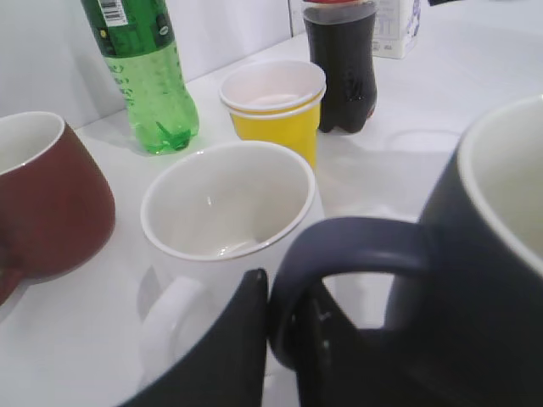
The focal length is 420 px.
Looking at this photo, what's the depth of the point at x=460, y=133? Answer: Maybe 34.9 centimeters.
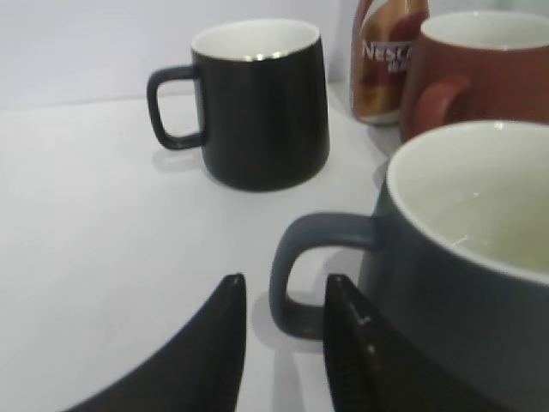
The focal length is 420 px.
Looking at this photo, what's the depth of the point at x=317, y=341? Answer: Maybe 17.7 centimeters.
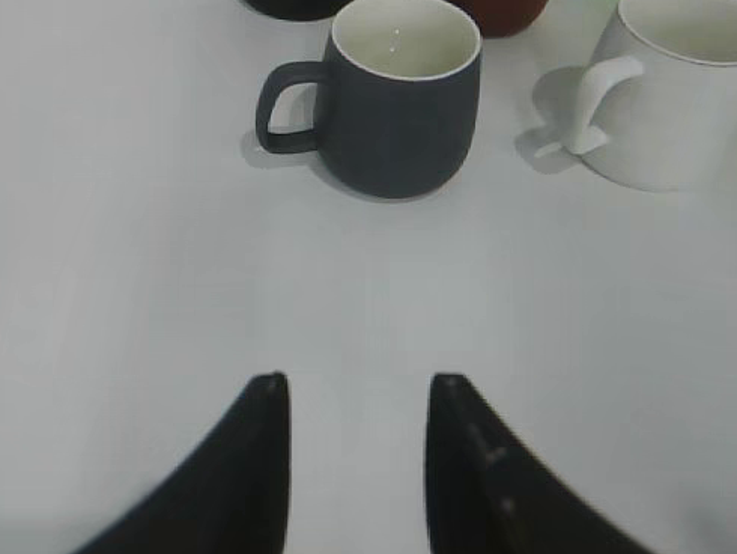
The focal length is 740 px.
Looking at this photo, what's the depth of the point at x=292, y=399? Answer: Maybe 32.2 centimeters.
